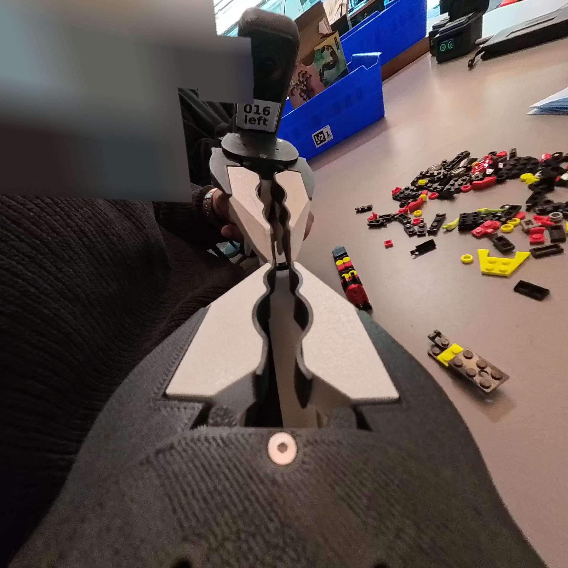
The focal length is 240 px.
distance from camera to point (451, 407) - 62 mm
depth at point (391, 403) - 63 mm
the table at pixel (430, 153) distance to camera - 336 mm
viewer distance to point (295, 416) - 189 mm
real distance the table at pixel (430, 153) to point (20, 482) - 484 mm
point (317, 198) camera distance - 414 mm
